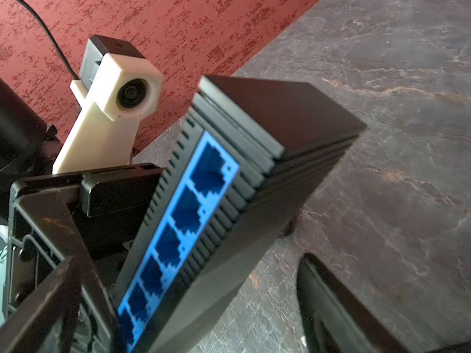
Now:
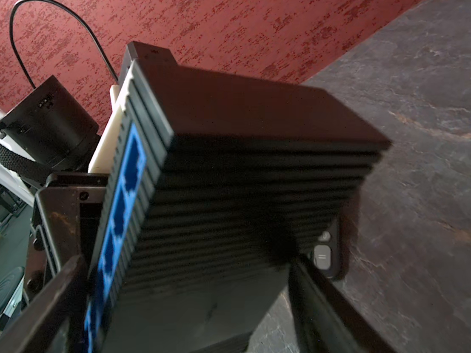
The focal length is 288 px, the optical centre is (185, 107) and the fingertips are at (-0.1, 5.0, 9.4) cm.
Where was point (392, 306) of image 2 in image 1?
[336, 248]
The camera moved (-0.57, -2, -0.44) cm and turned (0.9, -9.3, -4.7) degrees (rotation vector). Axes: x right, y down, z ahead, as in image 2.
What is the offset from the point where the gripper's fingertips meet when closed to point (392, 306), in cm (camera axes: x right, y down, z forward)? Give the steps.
In image 1: (336, 248)
Lens distortion: small, but non-square pixels can throw off triangulation
Depth ≈ 24.7 cm
Right of the camera ≈ 17.8 cm
Down from the camera ≈ 16.0 cm
Offset = (right, down, depth) - fingertips = (17.8, 16.0, 24.7) - (-0.1, 5.0, 9.4) = (17.9, 11.0, 15.3) cm
Between the fingers? no
